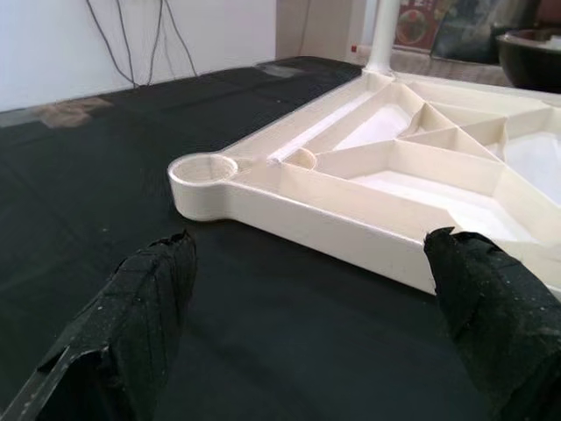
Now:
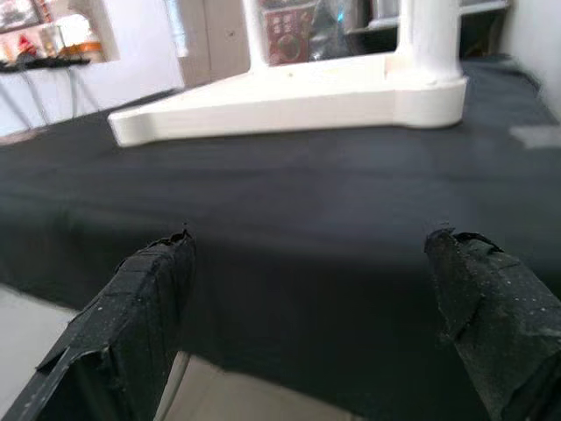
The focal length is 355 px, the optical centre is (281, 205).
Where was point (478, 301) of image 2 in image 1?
on the gripper
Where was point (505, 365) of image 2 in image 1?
on the gripper
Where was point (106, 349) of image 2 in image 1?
on the gripper
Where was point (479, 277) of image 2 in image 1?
on the gripper
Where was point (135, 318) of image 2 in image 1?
on the gripper
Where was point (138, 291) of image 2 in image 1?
on the gripper
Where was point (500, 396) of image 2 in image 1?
on the gripper
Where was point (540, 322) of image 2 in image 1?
on the gripper
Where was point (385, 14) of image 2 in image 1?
out of view
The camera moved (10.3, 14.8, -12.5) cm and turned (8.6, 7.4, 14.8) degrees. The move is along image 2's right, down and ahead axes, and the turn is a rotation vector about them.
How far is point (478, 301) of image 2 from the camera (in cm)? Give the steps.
Same point in image 1: it moves with the camera, so can't triangulate
Depth by eye ≈ 7.4 cm
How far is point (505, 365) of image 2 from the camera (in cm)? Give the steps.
Same point in image 1: it moves with the camera, so can't triangulate
Depth by eye ≈ 6.7 cm
